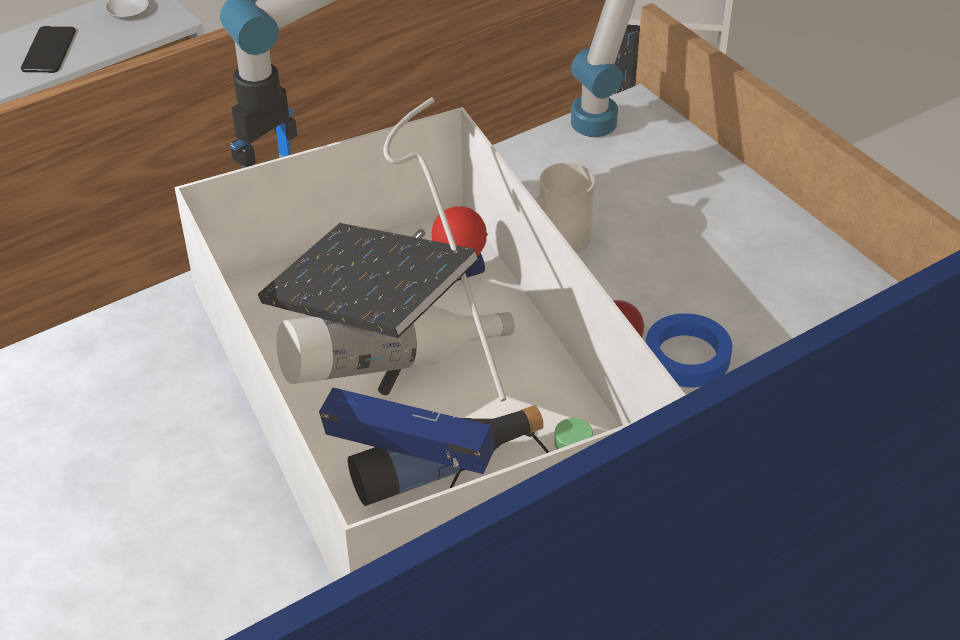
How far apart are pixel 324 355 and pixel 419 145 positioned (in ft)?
1.308

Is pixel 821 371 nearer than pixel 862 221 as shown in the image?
Yes

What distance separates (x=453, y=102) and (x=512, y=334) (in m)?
0.522

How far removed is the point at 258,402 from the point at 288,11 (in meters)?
0.479

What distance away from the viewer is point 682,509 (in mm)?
1187

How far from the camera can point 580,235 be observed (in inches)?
78.02

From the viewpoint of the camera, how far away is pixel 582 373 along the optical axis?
183.2 cm

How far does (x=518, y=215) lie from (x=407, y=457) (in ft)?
1.272

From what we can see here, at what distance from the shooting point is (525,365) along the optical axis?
1.843 meters

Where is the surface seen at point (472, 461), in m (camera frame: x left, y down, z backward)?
(0.008, 0.157, -1.612)

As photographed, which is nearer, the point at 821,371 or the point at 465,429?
the point at 821,371

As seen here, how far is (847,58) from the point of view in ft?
13.013

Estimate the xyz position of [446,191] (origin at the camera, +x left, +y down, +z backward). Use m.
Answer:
(0.047, -0.180, -2.040)

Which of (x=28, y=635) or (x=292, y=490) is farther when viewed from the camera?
(x=292, y=490)

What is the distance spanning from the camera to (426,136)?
1.960 m

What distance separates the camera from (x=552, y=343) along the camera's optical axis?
1871 millimetres

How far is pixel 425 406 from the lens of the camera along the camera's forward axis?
5.885 feet
